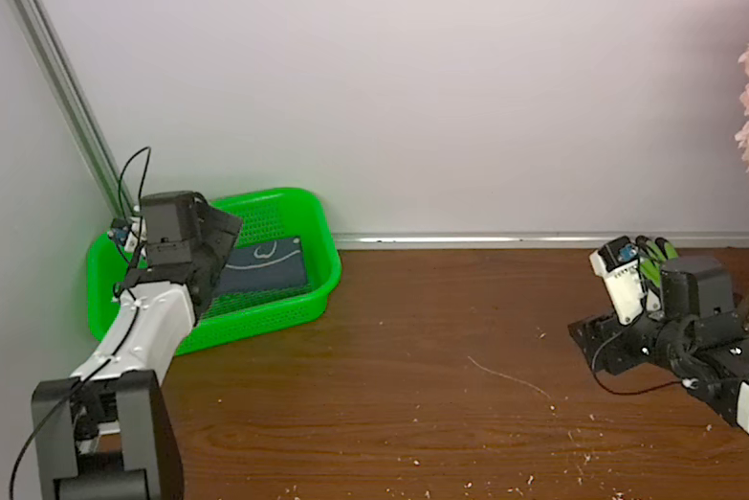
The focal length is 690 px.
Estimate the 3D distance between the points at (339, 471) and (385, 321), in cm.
26.4
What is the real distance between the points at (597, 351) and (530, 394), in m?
0.26
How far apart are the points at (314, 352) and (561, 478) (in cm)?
43.1
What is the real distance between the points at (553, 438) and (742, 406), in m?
0.41
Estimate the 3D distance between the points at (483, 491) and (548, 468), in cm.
9.5
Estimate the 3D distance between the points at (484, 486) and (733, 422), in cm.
39.9
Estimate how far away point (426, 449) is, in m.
0.98
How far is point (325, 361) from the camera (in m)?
1.10
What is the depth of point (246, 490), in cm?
94.5
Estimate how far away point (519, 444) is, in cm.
97.9
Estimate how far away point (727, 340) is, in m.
0.67
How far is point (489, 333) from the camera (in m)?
1.11
